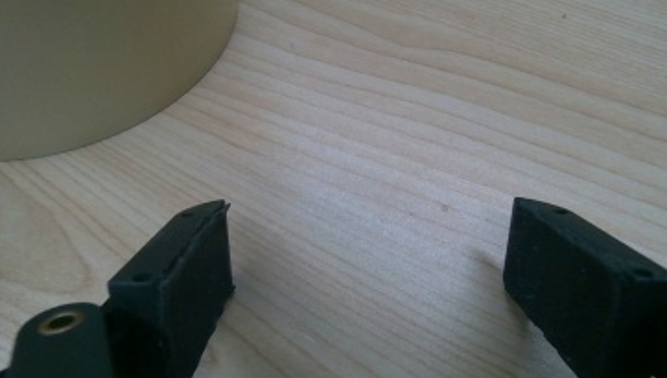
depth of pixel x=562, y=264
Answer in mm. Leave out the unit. 70
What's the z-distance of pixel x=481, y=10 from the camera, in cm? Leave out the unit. 16.0
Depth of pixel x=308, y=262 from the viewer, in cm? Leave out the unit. 10.7
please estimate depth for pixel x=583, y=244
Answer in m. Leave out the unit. 0.066
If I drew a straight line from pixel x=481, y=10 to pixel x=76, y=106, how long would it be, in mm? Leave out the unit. 148
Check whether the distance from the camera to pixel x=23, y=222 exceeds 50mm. yep
